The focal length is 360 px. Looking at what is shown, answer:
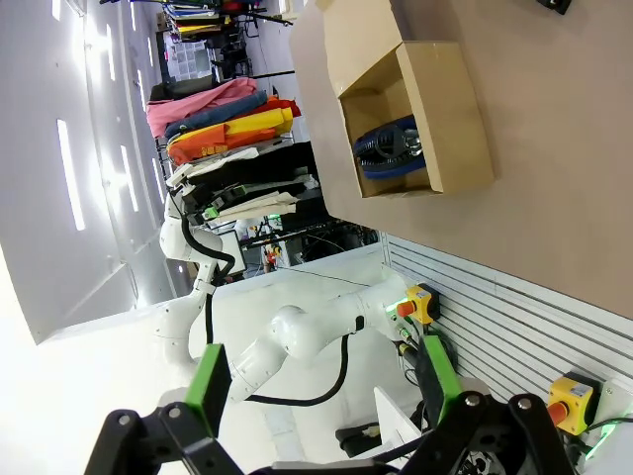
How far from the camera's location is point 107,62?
4268 mm

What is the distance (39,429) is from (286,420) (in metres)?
1.804

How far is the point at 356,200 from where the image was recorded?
87.4 cm

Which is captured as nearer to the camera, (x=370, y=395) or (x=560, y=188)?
(x=560, y=188)

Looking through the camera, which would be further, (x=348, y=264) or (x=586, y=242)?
(x=348, y=264)

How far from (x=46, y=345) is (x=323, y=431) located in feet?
6.292

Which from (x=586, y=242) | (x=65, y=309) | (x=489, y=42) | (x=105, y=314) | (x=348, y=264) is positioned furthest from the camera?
(x=105, y=314)

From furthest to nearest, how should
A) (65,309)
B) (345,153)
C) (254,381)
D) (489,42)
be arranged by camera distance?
(65,309), (254,381), (345,153), (489,42)

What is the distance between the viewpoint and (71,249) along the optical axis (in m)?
2.625

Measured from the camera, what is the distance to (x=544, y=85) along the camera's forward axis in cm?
28.0

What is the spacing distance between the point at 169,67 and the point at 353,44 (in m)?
6.769

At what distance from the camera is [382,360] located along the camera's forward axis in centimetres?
223.6

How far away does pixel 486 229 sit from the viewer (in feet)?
1.464

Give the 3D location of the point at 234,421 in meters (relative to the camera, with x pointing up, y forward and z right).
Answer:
(-1.162, 2.120, -0.543)

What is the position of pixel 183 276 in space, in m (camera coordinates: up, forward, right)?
(-0.654, 6.941, -2.731)

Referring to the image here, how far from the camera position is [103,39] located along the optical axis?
3995 mm

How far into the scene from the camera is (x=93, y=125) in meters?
3.610

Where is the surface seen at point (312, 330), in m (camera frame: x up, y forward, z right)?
(-0.223, 0.915, -0.014)

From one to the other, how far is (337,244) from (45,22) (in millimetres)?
3847

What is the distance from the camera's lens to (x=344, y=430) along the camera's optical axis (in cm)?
225.3

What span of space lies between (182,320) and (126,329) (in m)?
1.114

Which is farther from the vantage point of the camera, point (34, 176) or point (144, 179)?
point (144, 179)

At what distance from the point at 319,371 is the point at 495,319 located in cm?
165.4
